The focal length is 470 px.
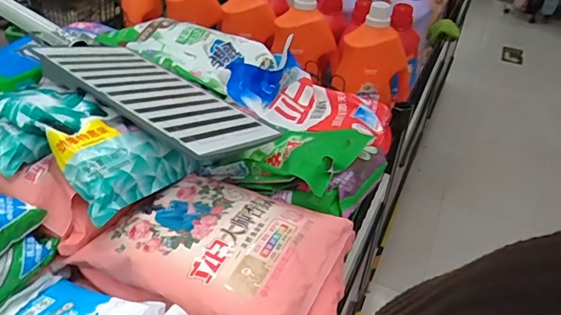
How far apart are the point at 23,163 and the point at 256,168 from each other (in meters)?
0.333

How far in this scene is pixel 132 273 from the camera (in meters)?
0.602

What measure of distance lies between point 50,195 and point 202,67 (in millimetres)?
412

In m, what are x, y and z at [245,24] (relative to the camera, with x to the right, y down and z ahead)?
(-0.097, -0.371, 1.301)

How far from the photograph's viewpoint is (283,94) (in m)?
1.030

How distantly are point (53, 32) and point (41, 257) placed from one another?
0.492m

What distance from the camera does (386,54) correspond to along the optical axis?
1.129 metres

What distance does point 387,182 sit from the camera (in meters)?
1.163

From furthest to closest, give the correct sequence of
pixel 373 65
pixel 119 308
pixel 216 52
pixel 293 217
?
pixel 373 65
pixel 216 52
pixel 293 217
pixel 119 308

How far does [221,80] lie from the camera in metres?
0.939

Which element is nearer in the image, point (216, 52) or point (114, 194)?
point (114, 194)

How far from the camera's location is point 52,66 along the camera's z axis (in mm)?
768

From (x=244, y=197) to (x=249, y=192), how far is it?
0.071 feet

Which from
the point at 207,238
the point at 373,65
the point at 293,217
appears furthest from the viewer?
the point at 373,65

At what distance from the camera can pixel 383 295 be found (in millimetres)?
1666

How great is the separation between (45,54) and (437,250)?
1.799 m

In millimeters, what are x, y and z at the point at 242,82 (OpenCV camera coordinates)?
(-80, -156, 970)

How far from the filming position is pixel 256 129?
76.0 centimetres

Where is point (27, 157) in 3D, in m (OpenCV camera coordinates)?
(-0.354, 0.000, 0.650)

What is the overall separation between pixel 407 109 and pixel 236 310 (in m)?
0.755

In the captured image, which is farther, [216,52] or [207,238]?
[216,52]

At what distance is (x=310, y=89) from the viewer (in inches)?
41.89
